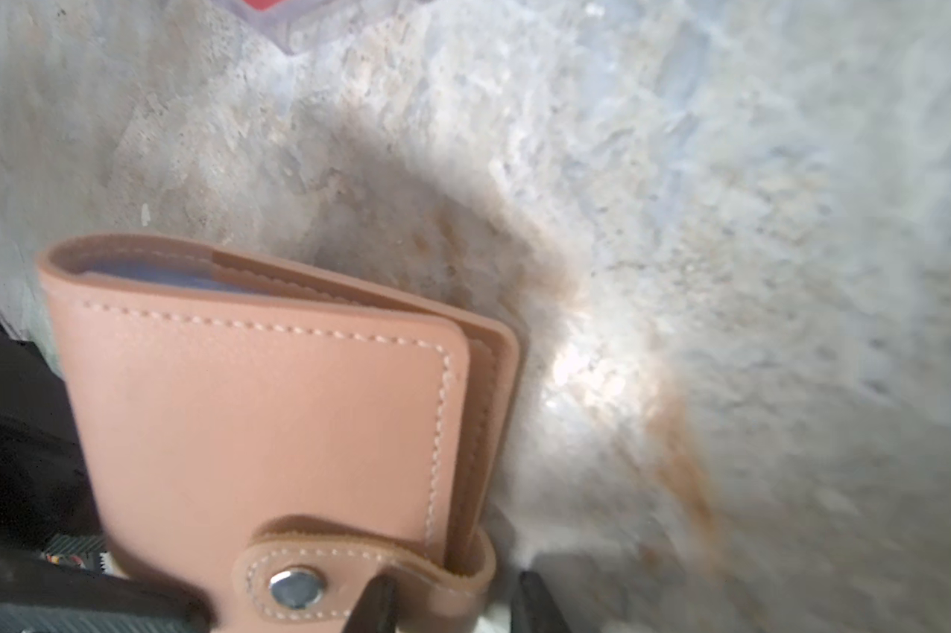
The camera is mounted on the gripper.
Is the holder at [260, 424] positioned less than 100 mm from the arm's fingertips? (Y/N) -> Y
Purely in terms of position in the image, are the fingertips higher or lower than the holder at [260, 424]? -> lower
